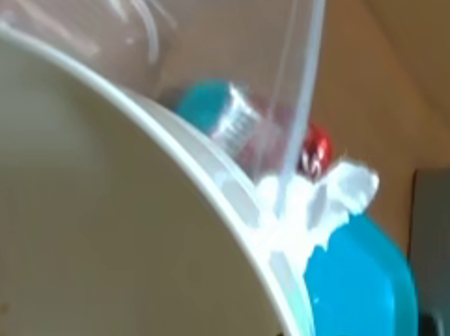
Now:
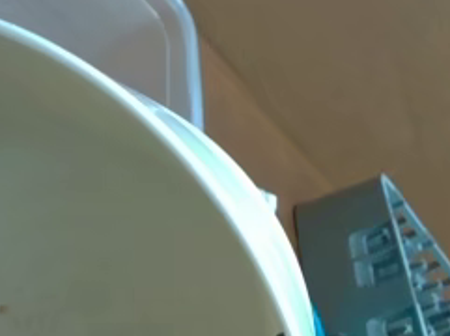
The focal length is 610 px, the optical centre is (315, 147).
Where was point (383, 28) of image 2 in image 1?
out of view
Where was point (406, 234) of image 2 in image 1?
out of view
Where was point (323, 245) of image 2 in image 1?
[437, 217]
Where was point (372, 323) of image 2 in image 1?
out of view
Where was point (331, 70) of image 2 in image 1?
out of view
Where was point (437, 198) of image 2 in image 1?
out of view
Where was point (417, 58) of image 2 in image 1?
out of view
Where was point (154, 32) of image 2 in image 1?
out of view
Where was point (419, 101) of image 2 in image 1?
out of view
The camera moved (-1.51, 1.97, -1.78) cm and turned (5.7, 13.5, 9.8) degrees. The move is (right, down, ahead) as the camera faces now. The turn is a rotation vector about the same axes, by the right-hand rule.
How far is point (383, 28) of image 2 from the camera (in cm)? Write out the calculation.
Match in image 1: out of view, so can't triangulate
Depth by eye: about 67.7 cm
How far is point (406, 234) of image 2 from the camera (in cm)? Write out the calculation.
Match in image 1: out of view, so can't triangulate
Depth by eye: about 70.9 cm
